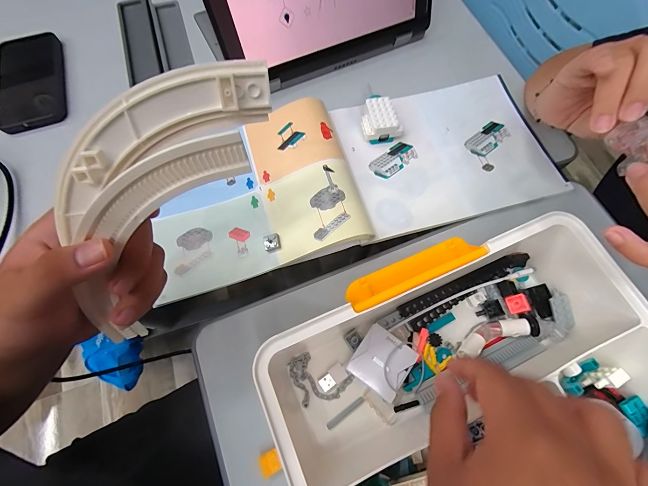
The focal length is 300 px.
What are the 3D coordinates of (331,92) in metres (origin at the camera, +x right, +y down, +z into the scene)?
(0.012, -0.227, 0.453)

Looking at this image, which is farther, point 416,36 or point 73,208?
point 416,36

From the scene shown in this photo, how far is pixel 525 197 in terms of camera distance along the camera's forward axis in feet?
1.164

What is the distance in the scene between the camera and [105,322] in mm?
217

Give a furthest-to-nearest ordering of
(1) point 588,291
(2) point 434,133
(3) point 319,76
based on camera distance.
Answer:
1. (3) point 319,76
2. (2) point 434,133
3. (1) point 588,291

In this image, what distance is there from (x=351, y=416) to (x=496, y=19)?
2.527 feet

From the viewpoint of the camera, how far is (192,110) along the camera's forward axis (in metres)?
0.144

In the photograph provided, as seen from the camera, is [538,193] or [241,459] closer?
[241,459]

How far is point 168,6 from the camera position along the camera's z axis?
1.571 feet

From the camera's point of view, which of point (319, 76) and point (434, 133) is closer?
point (434, 133)

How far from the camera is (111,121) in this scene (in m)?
0.142

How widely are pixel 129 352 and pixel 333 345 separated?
0.651 metres

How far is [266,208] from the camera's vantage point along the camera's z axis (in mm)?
333

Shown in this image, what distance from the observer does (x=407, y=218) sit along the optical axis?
34.5 centimetres

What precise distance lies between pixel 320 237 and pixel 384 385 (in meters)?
0.148

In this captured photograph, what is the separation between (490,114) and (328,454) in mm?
436

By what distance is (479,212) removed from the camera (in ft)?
1.151

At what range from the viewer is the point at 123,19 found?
0.508 m

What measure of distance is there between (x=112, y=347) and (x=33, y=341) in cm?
61.9

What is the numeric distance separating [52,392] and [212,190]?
36.22 inches

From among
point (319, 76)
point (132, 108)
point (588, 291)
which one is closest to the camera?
point (132, 108)

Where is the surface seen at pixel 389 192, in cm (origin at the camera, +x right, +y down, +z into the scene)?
(7.8, -6.0, 35.7)

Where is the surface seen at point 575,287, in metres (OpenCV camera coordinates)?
(0.235, 0.042, 0.281)
